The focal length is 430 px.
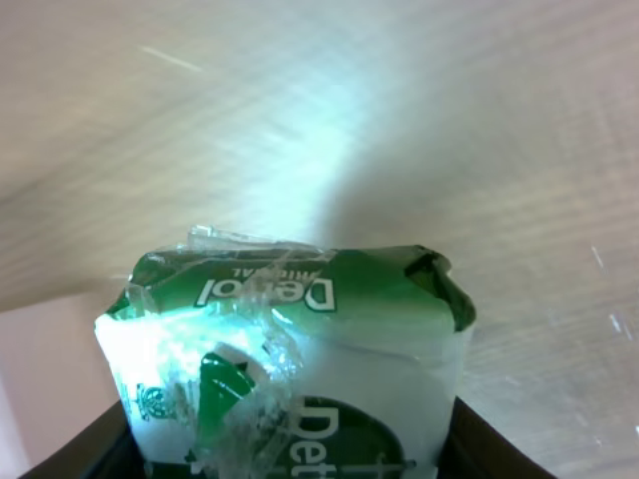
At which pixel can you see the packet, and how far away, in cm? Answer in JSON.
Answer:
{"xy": [293, 347], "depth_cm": 5.8}

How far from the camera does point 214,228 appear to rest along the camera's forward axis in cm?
27.1

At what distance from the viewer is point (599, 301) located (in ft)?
0.853

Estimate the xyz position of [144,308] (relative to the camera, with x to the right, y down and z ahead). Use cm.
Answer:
(-2.6, 1.0, 6.2)

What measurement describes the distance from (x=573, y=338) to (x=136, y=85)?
12.07 inches

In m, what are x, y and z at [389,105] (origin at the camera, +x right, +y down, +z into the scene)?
(0.040, -0.078, 0.254)

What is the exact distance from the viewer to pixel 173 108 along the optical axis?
263 mm

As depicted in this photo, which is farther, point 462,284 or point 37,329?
point 37,329

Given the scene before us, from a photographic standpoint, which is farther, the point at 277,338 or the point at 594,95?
the point at 594,95

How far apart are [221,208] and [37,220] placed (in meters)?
0.131

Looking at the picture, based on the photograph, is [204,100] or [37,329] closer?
[204,100]

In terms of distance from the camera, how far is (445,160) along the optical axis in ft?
0.839

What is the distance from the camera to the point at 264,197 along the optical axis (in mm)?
267

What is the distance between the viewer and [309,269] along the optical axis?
67 millimetres

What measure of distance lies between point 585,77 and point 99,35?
0.287 metres

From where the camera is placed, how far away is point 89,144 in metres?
0.271

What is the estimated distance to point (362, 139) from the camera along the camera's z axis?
10.15 inches

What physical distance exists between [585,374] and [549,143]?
0.454ft
